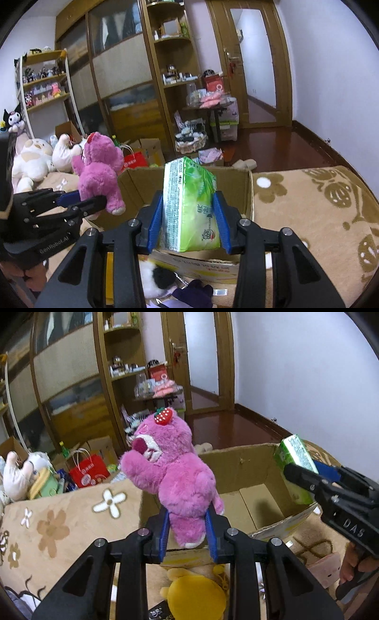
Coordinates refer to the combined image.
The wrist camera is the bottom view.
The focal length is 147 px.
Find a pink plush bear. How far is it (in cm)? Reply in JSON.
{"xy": [171, 463], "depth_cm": 10.5}
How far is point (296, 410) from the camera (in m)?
1.004
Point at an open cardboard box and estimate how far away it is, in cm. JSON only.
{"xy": [237, 461], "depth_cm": 25.0}
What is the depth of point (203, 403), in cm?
185.3
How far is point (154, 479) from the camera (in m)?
0.101
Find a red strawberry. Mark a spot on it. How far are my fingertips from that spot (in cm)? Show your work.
Where the fingertips would meet: at (187, 504), depth ≈ 13.1 cm
Red strawberry: at (163, 415), depth ≈ 10.2 cm
Forward = object depth - fingertip depth = 10.2 - 13.1 = -2.9 cm
Right of the fingertips ≈ -1.8 cm
Down from the fingertips ≈ -7.3 cm
Total distance = √(forward² + right² + down²) = √((-2.9)² + (-1.8)² + (-7.3)²) = 8.1 cm
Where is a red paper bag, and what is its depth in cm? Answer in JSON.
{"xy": [89, 471], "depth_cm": 72.6}
